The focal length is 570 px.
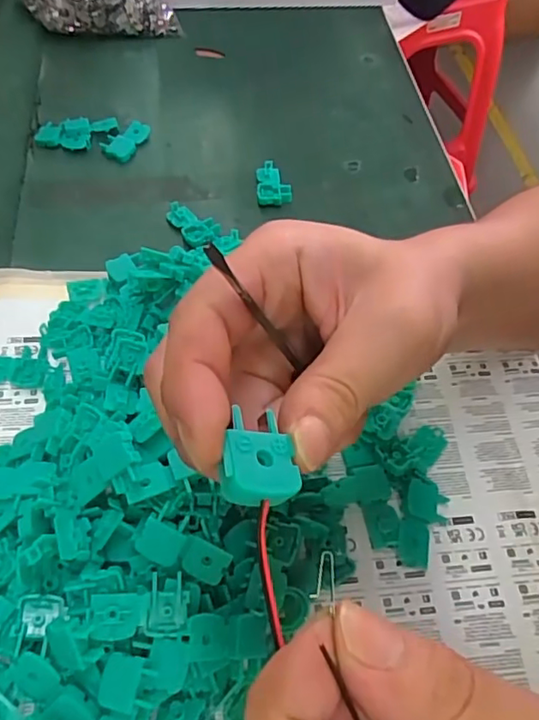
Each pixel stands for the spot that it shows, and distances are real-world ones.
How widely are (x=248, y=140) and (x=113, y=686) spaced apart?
0.396 metres

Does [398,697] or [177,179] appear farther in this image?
[177,179]

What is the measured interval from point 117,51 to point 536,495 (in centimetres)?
51.6

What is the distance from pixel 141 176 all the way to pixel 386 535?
32.0 cm

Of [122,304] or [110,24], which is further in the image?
[110,24]

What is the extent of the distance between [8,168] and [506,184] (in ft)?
4.586

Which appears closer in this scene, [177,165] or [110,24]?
[177,165]

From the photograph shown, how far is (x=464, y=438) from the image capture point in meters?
0.343

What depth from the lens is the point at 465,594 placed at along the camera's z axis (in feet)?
0.985

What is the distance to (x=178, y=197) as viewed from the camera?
43.4 centimetres

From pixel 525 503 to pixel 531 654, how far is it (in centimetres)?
7.5

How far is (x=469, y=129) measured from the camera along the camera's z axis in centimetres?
123.2

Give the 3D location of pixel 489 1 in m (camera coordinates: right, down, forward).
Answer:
(0.422, -0.694, 1.063)

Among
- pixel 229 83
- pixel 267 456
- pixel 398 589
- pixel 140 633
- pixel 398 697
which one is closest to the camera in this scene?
pixel 398 697

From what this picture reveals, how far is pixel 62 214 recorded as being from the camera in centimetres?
42.2

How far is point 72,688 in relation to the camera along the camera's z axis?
0.827 ft

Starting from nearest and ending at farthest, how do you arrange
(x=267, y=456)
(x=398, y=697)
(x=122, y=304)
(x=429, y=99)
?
(x=398, y=697) < (x=267, y=456) < (x=122, y=304) < (x=429, y=99)

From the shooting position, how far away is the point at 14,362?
345 mm

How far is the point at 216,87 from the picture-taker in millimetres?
504

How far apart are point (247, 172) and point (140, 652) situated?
341 millimetres

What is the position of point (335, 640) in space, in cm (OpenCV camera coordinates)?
(1.4, 6.2, 13.2)

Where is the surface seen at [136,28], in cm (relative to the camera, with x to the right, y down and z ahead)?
(-12.9, -32.2, 52.8)

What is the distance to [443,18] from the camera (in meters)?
1.052
